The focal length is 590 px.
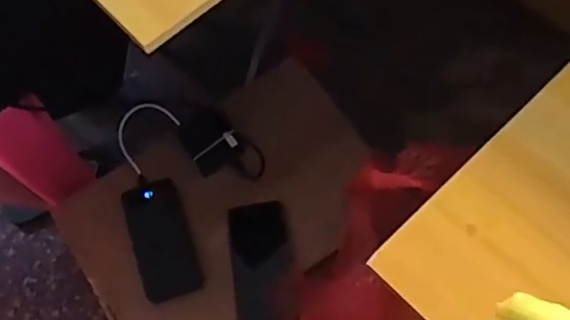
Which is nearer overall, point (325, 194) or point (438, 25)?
point (325, 194)

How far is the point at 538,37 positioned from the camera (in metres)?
0.99

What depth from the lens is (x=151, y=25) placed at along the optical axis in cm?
50.1

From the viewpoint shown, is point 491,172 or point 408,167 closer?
point 491,172

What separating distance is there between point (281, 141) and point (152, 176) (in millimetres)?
185

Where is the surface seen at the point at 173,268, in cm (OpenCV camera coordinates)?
(-14.3, 14.0, 76.2)

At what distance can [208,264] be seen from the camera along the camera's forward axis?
767mm

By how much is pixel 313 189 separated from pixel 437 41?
1.241 feet

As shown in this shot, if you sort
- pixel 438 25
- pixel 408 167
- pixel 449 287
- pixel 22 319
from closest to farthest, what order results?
pixel 449 287
pixel 408 167
pixel 22 319
pixel 438 25

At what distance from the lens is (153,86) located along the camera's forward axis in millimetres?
1182

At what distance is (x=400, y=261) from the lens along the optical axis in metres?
0.44

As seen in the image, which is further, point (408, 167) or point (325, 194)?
point (325, 194)

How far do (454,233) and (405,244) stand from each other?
0.127 feet

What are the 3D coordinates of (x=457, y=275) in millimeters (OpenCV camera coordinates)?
(126, 85, 438)

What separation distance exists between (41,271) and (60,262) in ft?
0.11

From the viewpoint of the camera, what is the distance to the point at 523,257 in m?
0.44

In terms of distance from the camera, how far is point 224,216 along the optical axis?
796mm

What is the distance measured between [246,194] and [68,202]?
9.70 inches

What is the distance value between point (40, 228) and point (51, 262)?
0.07 m

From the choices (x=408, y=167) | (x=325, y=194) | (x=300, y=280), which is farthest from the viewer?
(x=325, y=194)

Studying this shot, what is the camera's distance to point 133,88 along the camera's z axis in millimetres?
1183

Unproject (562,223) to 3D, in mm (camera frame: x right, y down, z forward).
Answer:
(208, 47, 451)

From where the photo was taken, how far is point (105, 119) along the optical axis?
97.6 cm
